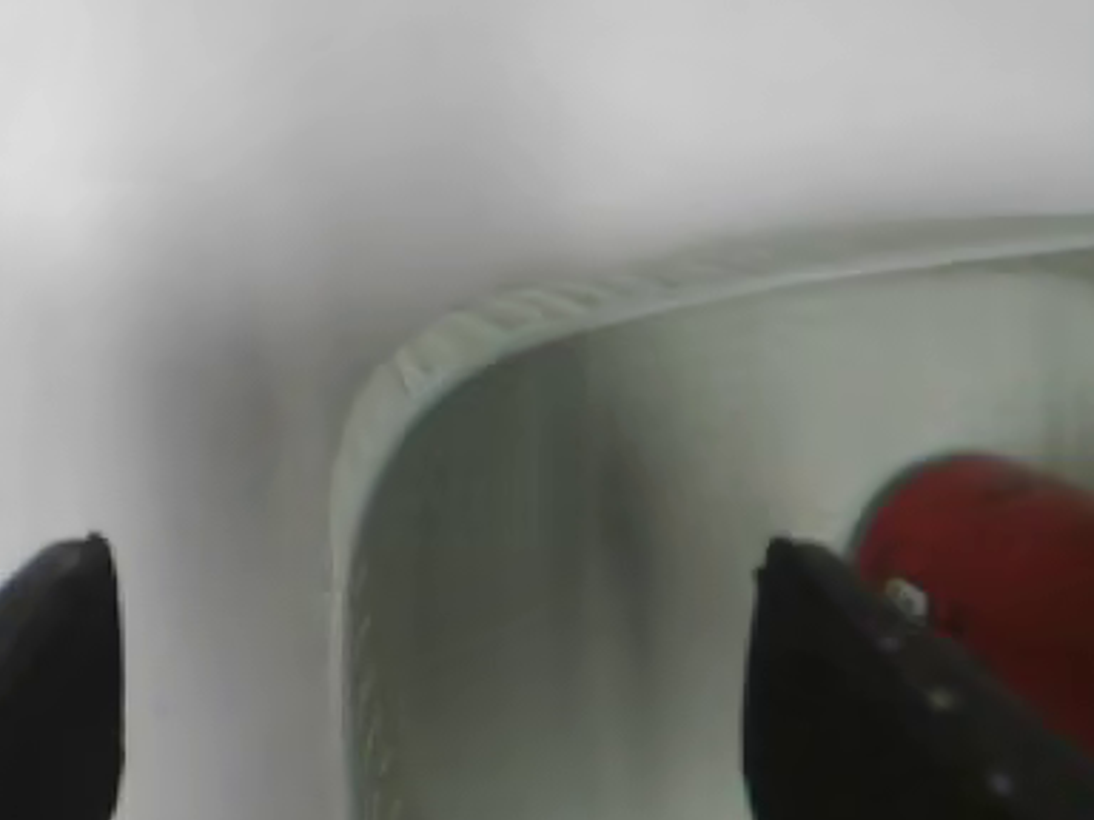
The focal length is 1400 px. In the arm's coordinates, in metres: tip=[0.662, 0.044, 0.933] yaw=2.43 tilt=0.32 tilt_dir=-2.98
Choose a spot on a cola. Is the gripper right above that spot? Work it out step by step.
Cola: pixel (1092, 602)
Going straight down, the gripper lands at: (253, 334)
Gap right in the picture ≈ 0.129 m
Gap up in the picture ≈ -0.034 m
Picture right, in the arm's axes = (cos(yaw), sin(yaw)) = (cos(2.43), sin(2.43)) = (-0.757, 0.653)
Picture up, in the arm's axes = (-sin(yaw), cos(yaw)) = (-0.653, -0.757)
Move = gap right · picture right + gap up · picture up = 0.129 · (-0.757, 0.653) + (-0.034) · (-0.653, -0.757) = (-0.075, 0.110) m
Target = tip + move = (0.662, 0.044) + (-0.075, 0.110) = (0.587, 0.154) m
Length of the move = √((-0.075)² + 0.110²) = 0.133 m
Lined up (within 0.02 m)? 0.133 ≥ 0.02, so no
